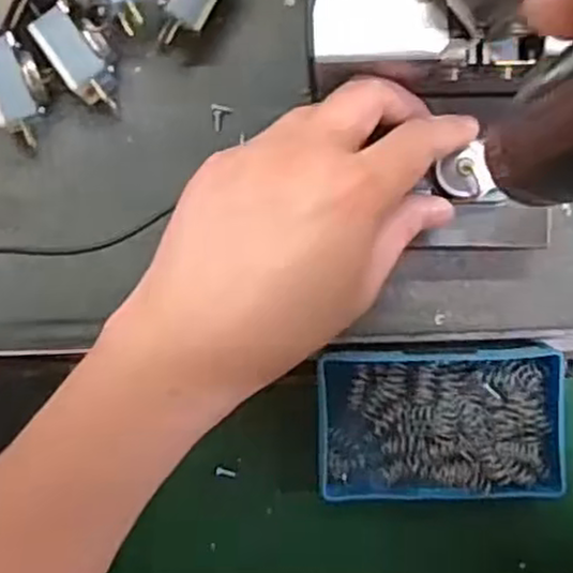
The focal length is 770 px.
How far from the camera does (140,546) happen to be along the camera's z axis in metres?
0.401

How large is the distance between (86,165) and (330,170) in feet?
0.494

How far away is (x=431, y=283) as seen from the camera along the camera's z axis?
0.358 m

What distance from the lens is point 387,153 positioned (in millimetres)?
273

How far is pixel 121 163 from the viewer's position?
365mm

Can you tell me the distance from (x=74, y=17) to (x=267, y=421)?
216 mm

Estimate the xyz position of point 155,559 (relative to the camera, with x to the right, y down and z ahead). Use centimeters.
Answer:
(-6.7, 13.9, 40.0)

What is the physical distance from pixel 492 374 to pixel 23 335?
0.747 feet

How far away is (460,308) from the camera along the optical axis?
361 millimetres

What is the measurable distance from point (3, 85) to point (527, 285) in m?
0.256

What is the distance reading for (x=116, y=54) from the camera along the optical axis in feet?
1.186

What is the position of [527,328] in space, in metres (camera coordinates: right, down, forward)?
(0.114, 0.020, 0.366)

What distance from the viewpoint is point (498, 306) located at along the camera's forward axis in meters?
0.363

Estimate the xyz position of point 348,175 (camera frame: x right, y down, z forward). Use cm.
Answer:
(2.1, -3.9, 26.4)

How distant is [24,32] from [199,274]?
159 millimetres

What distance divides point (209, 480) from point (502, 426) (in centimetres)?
14.8

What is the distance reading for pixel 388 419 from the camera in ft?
1.238

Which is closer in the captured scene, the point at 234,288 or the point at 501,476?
the point at 234,288

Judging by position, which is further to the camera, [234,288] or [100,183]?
[100,183]

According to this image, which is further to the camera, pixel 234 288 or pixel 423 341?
pixel 423 341

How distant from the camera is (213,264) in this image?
0.862 feet
